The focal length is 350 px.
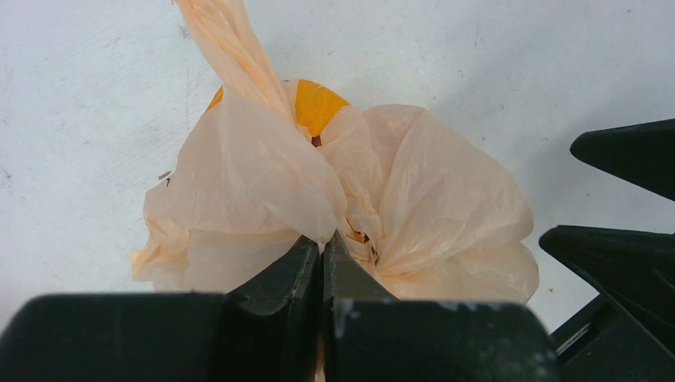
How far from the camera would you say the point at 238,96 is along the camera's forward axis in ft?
0.519

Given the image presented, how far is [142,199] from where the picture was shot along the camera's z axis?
0.985 ft

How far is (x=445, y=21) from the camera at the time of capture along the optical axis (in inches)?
13.32

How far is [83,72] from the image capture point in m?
0.294

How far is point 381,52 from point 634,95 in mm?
282

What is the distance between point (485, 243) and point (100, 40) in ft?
1.129

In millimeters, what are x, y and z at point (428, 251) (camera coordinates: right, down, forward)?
(43, 25, 158)

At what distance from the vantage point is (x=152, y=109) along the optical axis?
0.989 feet

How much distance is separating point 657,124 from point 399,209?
0.133 meters

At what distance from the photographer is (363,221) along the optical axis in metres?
0.153

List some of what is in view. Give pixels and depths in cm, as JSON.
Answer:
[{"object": "bag", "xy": [430, 183], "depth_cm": 16.9}]

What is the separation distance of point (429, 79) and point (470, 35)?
2.51 inches

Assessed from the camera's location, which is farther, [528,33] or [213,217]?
[528,33]

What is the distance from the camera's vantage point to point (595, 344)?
0.359 m

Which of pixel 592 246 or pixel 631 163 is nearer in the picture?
pixel 592 246

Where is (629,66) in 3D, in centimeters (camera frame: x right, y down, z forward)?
(31.6, -13.9, 36.6)

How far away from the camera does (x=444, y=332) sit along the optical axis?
31 millimetres

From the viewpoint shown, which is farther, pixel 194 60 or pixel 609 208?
pixel 609 208
